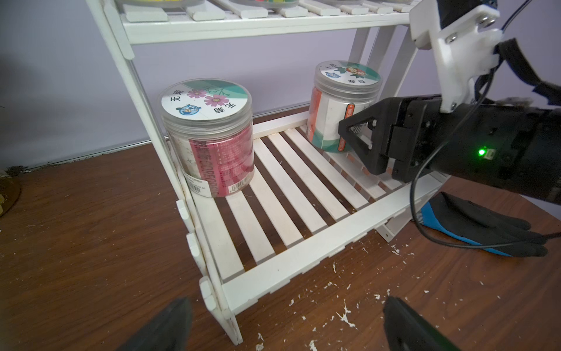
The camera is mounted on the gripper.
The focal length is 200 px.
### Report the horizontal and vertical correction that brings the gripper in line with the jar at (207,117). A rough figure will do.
The move is 0.06 m left and 0.06 m up.

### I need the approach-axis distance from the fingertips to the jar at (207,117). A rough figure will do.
Approx. 0.11 m.

